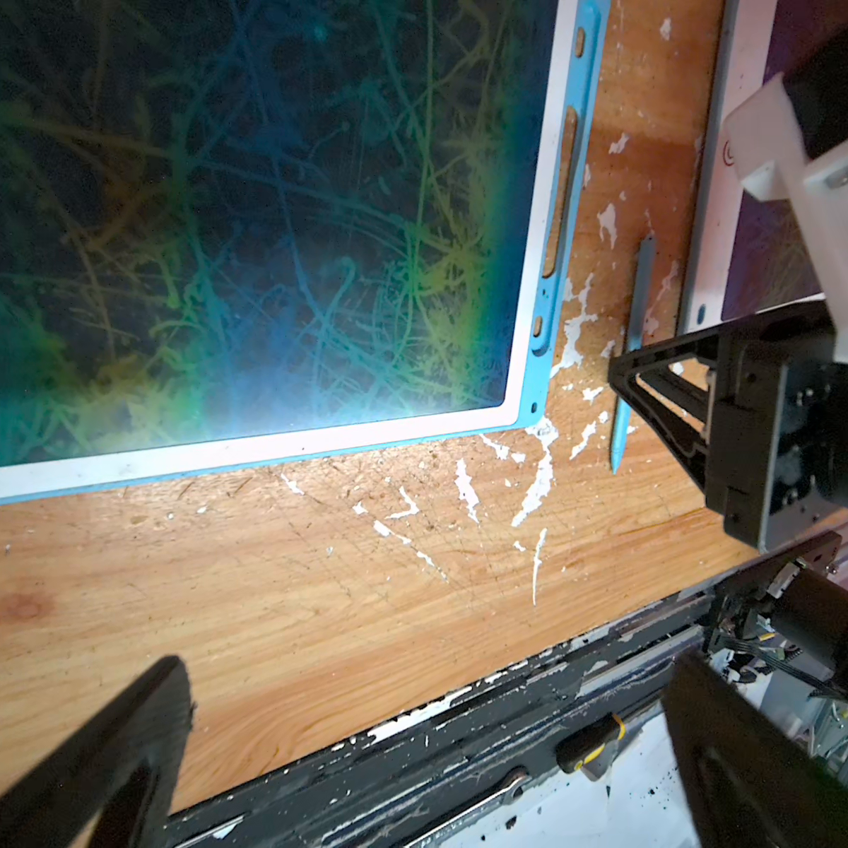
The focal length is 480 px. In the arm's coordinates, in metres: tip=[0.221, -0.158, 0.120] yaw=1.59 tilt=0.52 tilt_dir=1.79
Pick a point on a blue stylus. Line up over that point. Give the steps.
Blue stylus: pixel (649, 242)
Going straight down, the gripper lands at: (291, 468)
Error right in the picture ≈ 0.177 m
Error up in the picture ≈ 0.070 m
Picture right, in the arm's axes = (cos(yaw), sin(yaw)) = (cos(1.59), sin(1.59)) = (-0.019, 1.000)
Picture up, in the arm's axes = (-sin(yaw), cos(yaw)) = (-1.000, -0.019)
Move = error right · picture right + error up · picture up = 0.177 · (-0.019, 1.000) + 0.070 · (-1.000, -0.019) = (-0.073, 0.176) m
Target = tip + move = (0.221, -0.158) + (-0.073, 0.176) = (0.148, 0.018) m
Length of the move = √((-0.073)² + 0.176²) = 0.191 m
Lined up before moving (within 0.02 m)? 0.191 ≥ 0.02, so no
